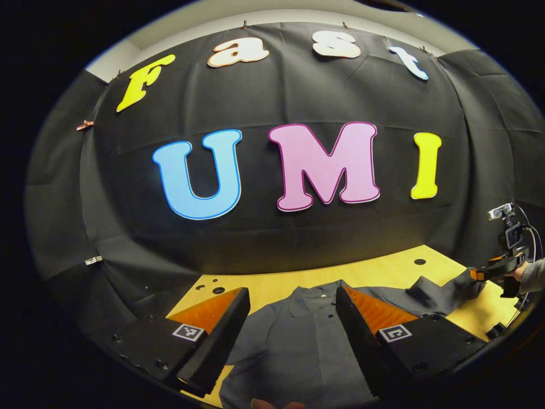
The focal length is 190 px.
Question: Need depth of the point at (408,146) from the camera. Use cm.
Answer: About 48.7 centimeters.

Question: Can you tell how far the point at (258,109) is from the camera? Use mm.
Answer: About 515 millimeters.

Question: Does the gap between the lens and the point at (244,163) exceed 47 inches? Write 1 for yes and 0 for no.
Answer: 0

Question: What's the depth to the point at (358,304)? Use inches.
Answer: About 3.9 inches.

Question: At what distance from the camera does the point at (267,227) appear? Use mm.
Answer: About 626 millimeters.

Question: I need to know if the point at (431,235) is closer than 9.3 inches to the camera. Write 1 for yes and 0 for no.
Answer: 0

